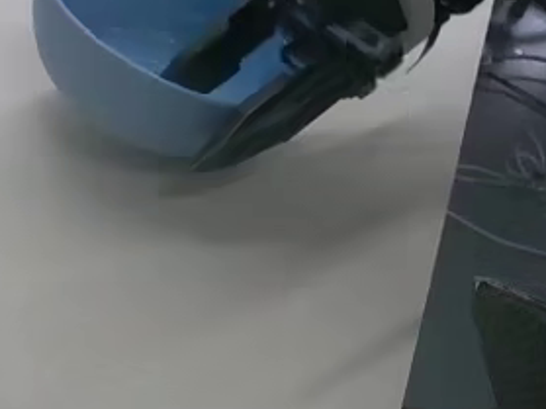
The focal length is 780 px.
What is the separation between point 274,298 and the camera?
12.20 inches

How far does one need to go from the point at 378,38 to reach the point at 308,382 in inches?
5.53

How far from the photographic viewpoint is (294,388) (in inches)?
10.91

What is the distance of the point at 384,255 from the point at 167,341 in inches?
4.51

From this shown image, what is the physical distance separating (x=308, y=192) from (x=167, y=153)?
0.240 feet

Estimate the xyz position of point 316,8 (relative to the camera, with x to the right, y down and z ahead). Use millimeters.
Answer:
(16, -78, 318)

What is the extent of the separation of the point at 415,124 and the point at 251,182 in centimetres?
11.6

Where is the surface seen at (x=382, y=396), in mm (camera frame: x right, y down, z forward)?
(39, 70, 285)

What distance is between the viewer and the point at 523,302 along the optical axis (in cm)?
9.1

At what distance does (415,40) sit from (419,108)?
11.9 centimetres

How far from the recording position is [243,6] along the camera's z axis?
34.6 centimetres

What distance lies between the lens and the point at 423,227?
0.370 metres

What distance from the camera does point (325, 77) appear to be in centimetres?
32.1

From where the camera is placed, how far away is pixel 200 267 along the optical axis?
0.312 m

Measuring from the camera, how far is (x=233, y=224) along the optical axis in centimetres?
33.8

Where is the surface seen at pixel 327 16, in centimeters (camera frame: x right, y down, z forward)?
(2.1, -7.5, 31.8)

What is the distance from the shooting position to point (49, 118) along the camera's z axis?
0.364 metres

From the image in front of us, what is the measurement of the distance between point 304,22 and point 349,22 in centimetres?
1.8
